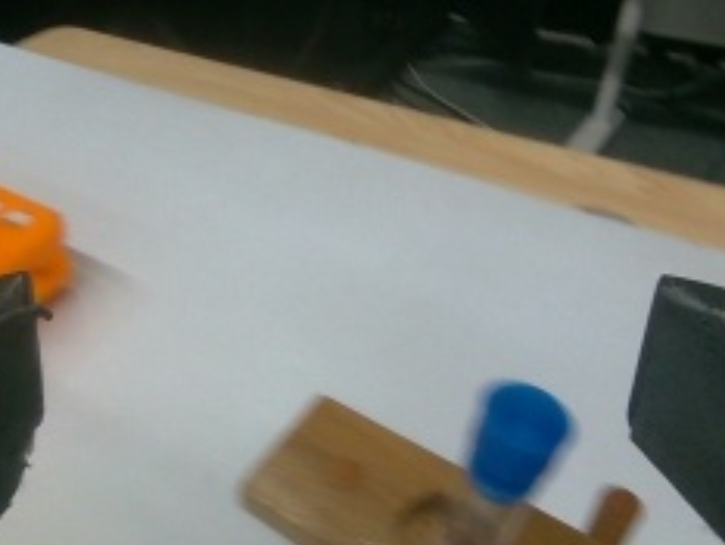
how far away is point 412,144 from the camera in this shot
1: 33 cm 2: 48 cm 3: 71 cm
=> 2
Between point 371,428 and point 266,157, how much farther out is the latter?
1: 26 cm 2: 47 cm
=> 1
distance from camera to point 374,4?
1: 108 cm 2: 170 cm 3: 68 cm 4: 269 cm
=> 2
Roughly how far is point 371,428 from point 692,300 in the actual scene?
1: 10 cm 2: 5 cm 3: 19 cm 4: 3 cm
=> 1
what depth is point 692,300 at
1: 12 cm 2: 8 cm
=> 2
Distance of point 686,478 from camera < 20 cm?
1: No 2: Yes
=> 2
